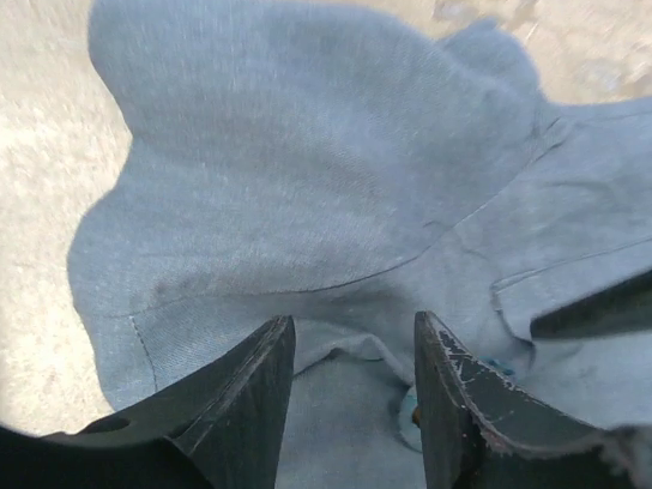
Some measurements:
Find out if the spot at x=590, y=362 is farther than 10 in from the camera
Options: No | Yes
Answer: No
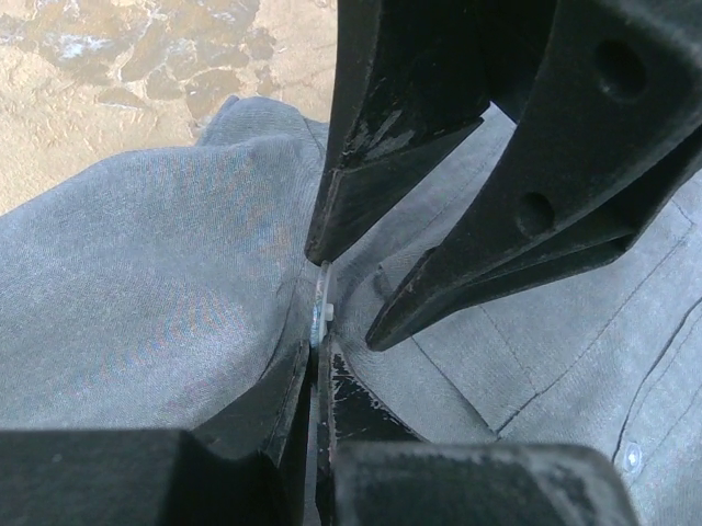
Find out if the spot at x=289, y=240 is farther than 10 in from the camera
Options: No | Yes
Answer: No
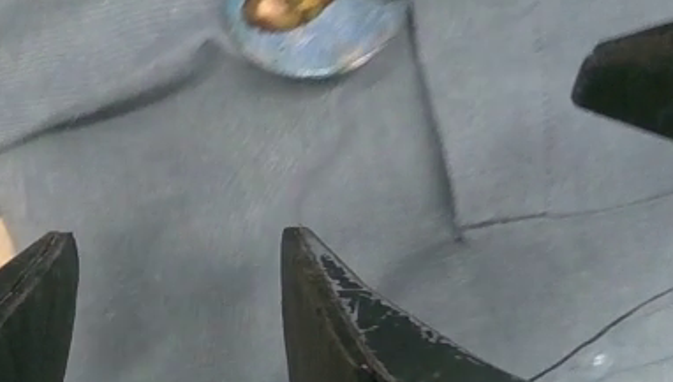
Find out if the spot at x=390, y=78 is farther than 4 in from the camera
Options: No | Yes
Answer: Yes
